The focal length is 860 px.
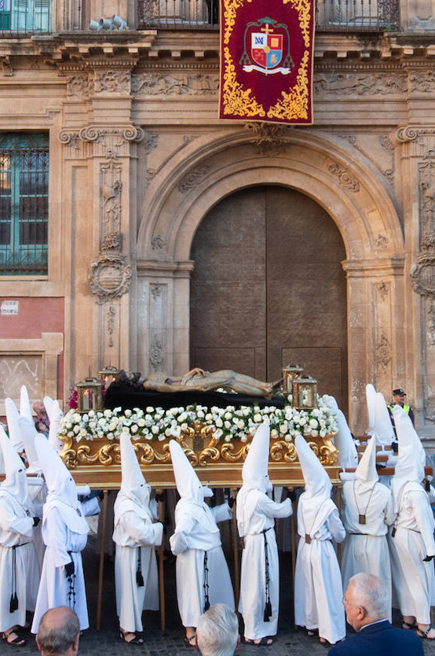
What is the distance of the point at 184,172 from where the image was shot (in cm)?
1423

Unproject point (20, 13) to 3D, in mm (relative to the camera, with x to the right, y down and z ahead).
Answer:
(-3446, -5486, 14745)

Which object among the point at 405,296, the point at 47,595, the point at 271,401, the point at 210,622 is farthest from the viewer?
the point at 405,296

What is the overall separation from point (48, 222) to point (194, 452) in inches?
283

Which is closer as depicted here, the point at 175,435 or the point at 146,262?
the point at 175,435

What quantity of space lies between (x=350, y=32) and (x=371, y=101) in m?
1.18

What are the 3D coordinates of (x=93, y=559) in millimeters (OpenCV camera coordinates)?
(-1390, 2598, 9990)

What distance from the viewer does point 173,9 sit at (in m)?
14.3

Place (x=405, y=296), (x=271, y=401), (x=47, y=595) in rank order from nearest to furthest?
(x=47, y=595)
(x=271, y=401)
(x=405, y=296)

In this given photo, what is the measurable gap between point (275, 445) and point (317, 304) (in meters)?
6.80

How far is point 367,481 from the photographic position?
7663mm

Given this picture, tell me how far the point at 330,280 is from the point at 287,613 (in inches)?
301

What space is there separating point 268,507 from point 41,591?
2043 millimetres

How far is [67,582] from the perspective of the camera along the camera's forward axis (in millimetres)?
7461

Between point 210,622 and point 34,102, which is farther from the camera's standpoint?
point 34,102

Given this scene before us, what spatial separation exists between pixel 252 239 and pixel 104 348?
3308 millimetres

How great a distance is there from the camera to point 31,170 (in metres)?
14.6

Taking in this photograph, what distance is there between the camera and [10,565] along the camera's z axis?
7.80 metres

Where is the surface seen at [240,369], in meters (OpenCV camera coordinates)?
(0.41, 0.71, 14.93)

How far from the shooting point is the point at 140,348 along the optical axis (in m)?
14.0

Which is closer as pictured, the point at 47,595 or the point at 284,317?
the point at 47,595

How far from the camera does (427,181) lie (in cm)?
1385

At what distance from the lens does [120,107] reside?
13.8m
